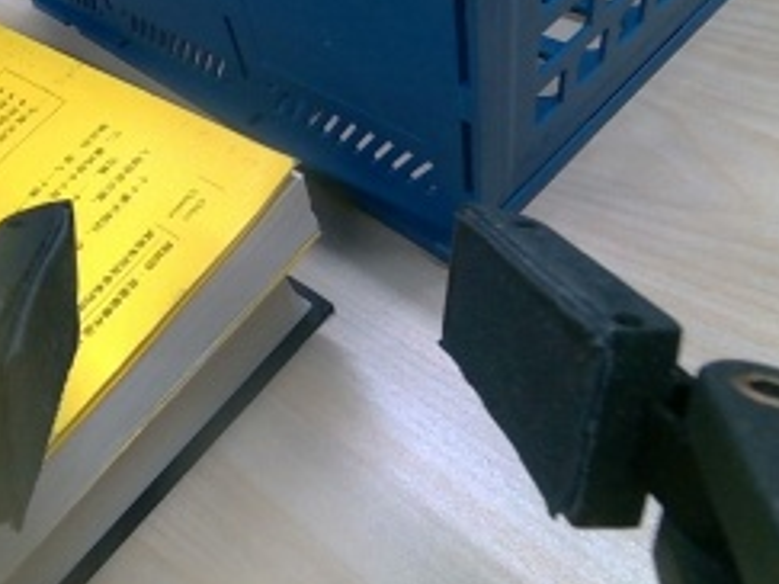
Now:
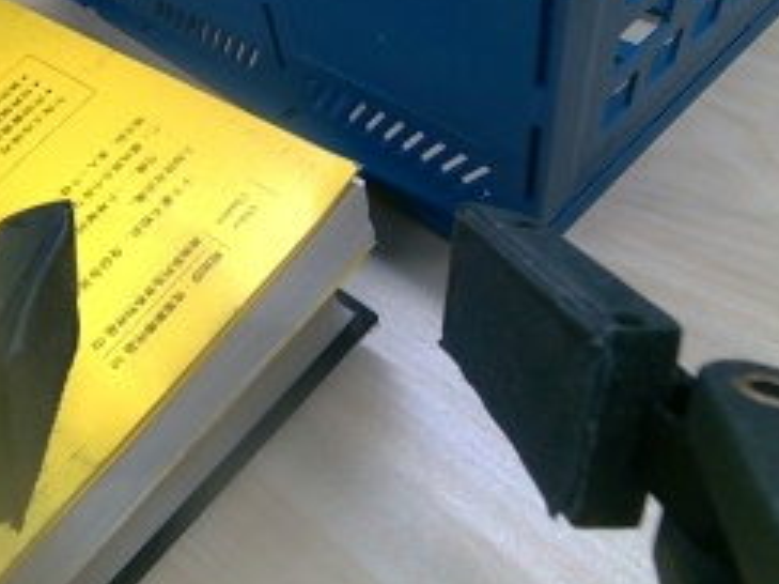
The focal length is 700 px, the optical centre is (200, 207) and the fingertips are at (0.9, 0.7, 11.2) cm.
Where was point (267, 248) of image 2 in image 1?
[214, 237]
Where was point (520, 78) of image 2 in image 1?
[447, 77]
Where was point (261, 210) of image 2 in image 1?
[209, 203]
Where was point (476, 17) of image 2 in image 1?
[403, 22]
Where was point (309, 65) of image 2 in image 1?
[269, 73]
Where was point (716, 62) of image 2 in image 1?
[650, 61]
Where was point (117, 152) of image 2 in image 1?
[81, 156]
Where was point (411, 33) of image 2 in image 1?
[353, 39]
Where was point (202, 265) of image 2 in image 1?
[154, 254]
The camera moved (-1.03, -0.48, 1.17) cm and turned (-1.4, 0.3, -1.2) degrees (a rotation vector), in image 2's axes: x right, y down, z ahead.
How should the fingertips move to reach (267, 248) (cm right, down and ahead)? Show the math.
In image 1: (214, 237)
Lens distortion: small
Corrected for the turn = (214, 237) rotated by (1.4, -0.3, 1.2) degrees = (210, 220)
Parallax in x = 210 − 267 = -57 px
Pixels from centre = 210 − 200 = 10 px
Depth = (focal length × move right − pixels from centre × move ahead) ÷ parallax = (700 × (-1.03) − 10 × 1.17) ÷ (-57) = (-721 − 11.7) ÷ (-57) = -732.7 ÷ (-57) = 12.9 cm
Right of the camera = (x − centre x) × depth ÷ focal length = (267 − 200) × 12.9 ÷ 700 = 1.2 cm
Down from the camera = (y − centre y) × depth ÷ focal length = (248 − 207) × 12.9 ÷ 700 = 0.8 cm
Offset = (right, down, depth) − fingertips = (1.2, 0.8, 12.9) − (0.9, 0.7, 11.2) = (0.3, 0.1, 1.7) cm
Would closing now pinch that exact spot? no
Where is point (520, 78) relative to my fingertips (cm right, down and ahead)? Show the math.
In image 1: (447, 77)
Lens distortion: small
Corrected for the turn = (447, 77) rotated by (1.4, -0.3, 1.2) degrees = (447, 65)
Parallax in x = 447 − 520 = -73 px
Pixels from centre = 447 − 200 = 247 px
Depth = (focal length × move right − pixels from centre × move ahead) ÷ parallax = (700 × (-1.03) − 247 × 1.17) ÷ (-73) = (-721 − 288.99) ÷ (-73) = -1009.99 ÷ (-73) = 13.8 cm
Right of the camera = (x − centre x) × depth ÷ focal length = (520 − 200) × 13.8 ÷ 700 = 6.3 cm
Down from the camera = (y − centre y) × depth ÷ focal length = (78 − 207) × 13.8 ÷ 700 = -2.5 cm
Offset = (right, down, depth) − fingertips = (6.3, -2.5, 13.8) − (0.9, 0.7, 11.2) = (5.4, -3.2, 2.6) cm
Would closing now pinch that exact spot? no
